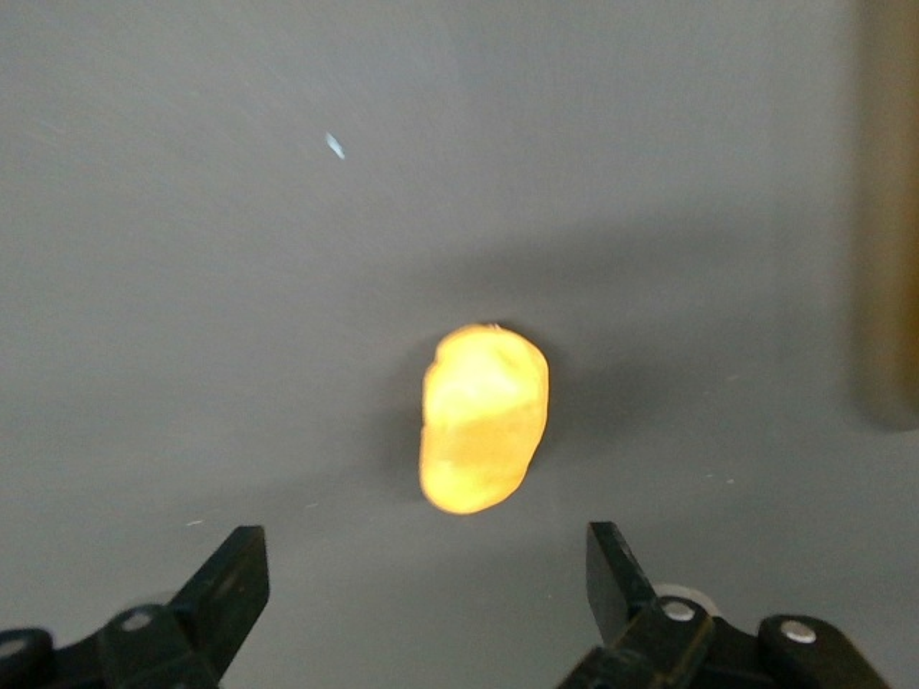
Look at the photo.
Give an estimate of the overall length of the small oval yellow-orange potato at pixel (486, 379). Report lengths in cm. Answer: 8.6
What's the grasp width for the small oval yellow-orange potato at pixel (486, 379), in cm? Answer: 5.6
